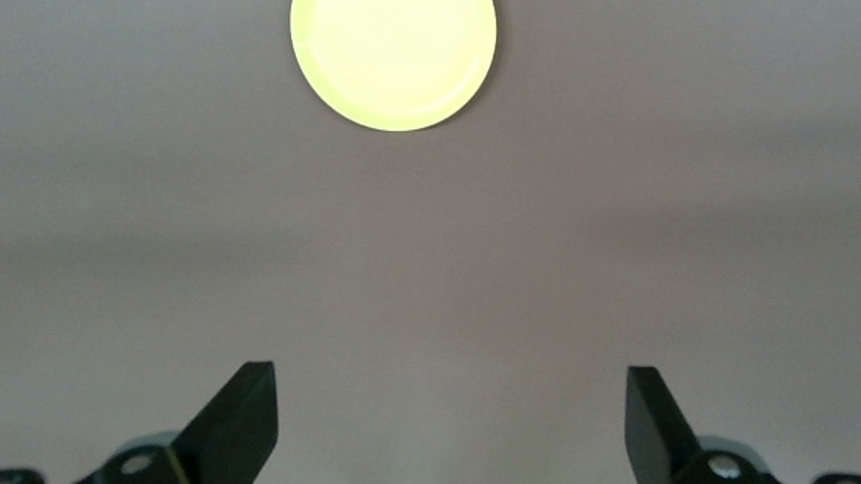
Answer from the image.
Measured against the claw, the yellow plate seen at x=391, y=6 lies left.
For the arm to point straight at the yellow plate, its up/down shift in the gripper's own frame is 15.8 centimetres up.
